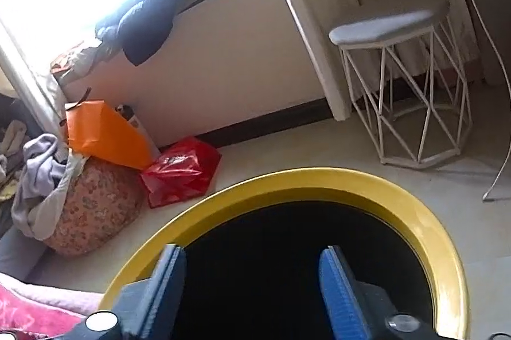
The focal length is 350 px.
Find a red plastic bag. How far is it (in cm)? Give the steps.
Location: (183, 170)
Edges: (143, 182), (220, 159)
Apparent size = sqrt((220 - 143)**2 + (182 - 159)**2) = 80 px
Real size ~ 36.2 cm
Distance = focal length * real size / apparent size = 350 * 36.2 / 80 = 158.4 cm
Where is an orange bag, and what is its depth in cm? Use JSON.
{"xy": [97, 131], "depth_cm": 142.1}
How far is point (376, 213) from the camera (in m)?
0.237
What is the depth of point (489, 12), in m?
0.868
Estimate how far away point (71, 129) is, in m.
1.373
